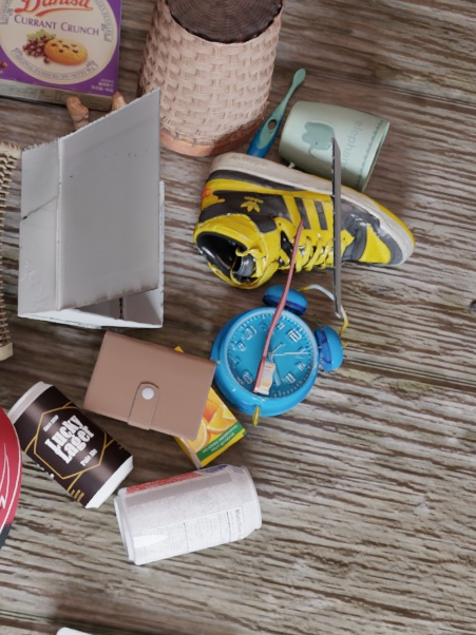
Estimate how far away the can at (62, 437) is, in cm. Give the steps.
Edge pixels: (18, 398), (116, 489)
Actual span parallel to the image plane ≈ 13.6 cm
Span in the image = √((116 - 18)² + (489 - 398)²) = 134 px
Focal length ≈ 970 px
Depth = focal length × actual span / span in the image = 970 × 13.6 / 134 = 98.4 cm
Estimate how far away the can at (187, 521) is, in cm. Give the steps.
Edge pixels: (119, 529), (257, 494)
Actual span parallel to the image plane ≈ 14.4 cm
Span in the image = √((257 - 119)² + (529 - 494)²) = 142 px
Depth = focal length × actual span / span in the image = 970 × 14.4 / 142 = 98.4 cm
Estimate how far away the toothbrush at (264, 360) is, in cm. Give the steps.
Edge pixels: (299, 220), (263, 395)
Actual span parallel to the image plane ≈ 18.2 cm
Span in the image = √((299 - 263)² + (395 - 220)²) = 179 px
Depth = focal length × actual span / span in the image = 970 × 18.2 / 179 = 98.6 cm
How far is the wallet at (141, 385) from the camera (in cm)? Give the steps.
Edge pixels: (92, 370), (206, 403)
Actual span parallel to the image plane ≈ 12.0 cm
Span in the image = √((206 - 92)² + (403 - 370)²) = 119 px
Depth = focal length × actual span / span in the image = 970 × 12.0 / 119 = 97.8 cm
